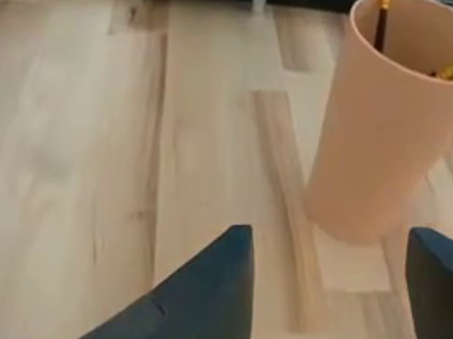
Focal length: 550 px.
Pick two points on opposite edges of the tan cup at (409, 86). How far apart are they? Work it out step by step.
Actual size ≈ 14.0 cm
Opposite edges: (371, 240), (431, 1)
Size in the image = √((431 − 371)² + (240 − 1)²) = 246 px
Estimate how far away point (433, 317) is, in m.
0.091
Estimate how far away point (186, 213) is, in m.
0.325
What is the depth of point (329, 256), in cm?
32.5
